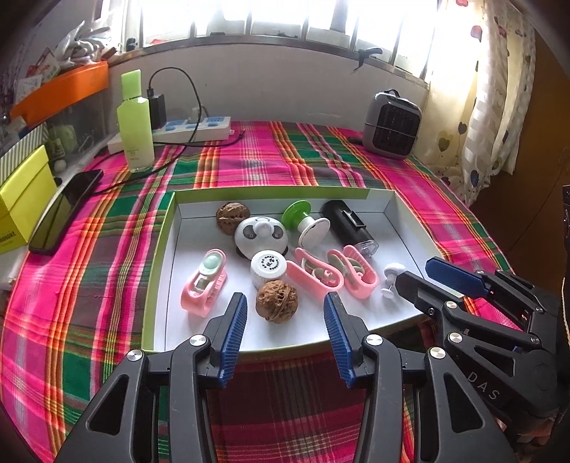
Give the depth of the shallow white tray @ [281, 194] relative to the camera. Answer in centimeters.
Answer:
Looks like 20.8 cm.
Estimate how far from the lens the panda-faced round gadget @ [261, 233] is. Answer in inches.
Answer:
Close to 6.9 in.
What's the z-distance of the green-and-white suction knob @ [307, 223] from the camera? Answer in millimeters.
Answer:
Looks like 181 mm.
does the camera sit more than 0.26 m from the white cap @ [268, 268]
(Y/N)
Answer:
N
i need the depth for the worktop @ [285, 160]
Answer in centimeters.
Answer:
It's 31.4 cm away.
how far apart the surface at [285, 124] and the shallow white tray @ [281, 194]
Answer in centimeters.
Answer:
Approximately 32.4 cm.
